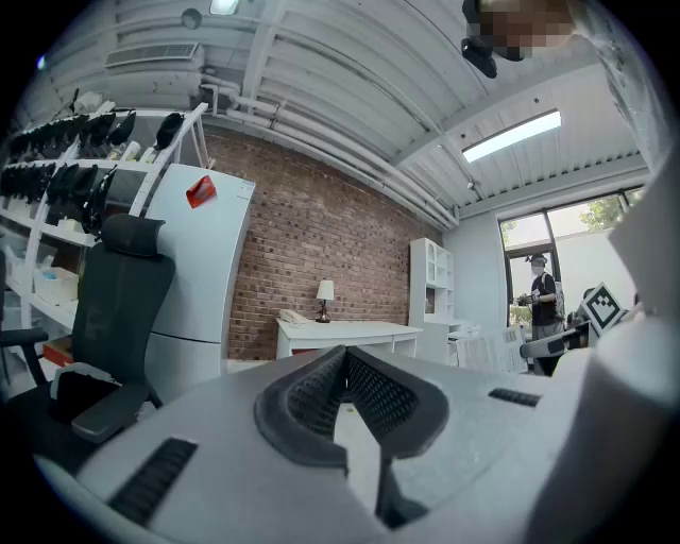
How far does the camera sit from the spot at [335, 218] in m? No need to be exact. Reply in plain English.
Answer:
It's roughly 1.7 m from the lens.
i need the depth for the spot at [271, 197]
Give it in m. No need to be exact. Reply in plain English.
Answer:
Estimated at 1.4 m.
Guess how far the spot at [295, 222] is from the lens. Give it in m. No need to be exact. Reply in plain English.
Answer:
Close to 1.5 m.
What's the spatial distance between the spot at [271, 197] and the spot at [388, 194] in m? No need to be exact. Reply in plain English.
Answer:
It's about 1.6 m.
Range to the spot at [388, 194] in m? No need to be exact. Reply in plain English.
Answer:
Close to 2.2 m.
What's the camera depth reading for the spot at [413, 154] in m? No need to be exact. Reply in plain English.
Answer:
Depth: 1.6 m.
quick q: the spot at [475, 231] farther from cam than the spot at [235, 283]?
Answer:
Yes
